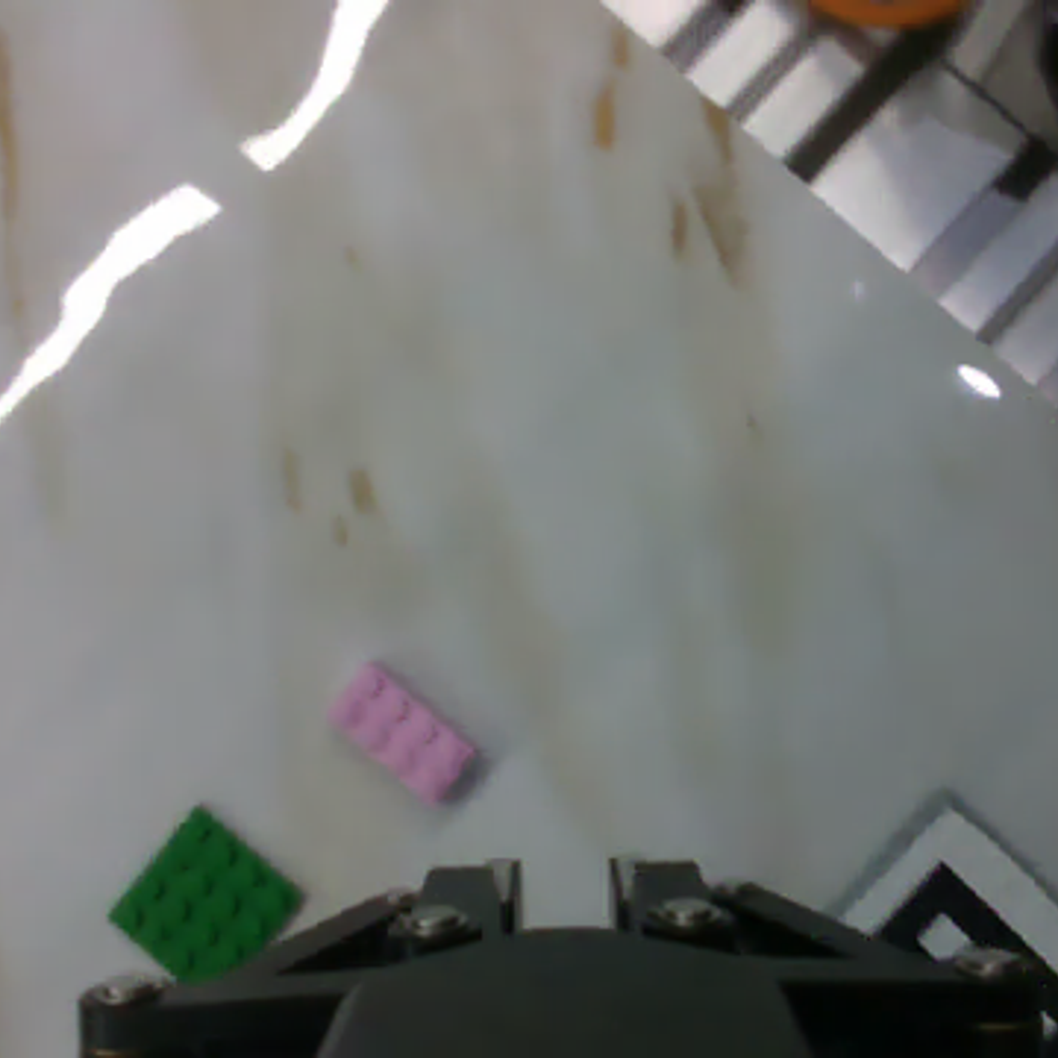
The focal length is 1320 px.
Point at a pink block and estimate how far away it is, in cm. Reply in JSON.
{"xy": [377, 715], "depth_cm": 30.0}
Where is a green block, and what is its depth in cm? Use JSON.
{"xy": [207, 906], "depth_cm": 30.3}
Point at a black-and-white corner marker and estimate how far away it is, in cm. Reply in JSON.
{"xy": [944, 897], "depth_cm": 30.0}
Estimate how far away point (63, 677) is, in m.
0.31
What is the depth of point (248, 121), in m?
0.32
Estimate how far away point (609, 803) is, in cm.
30.5
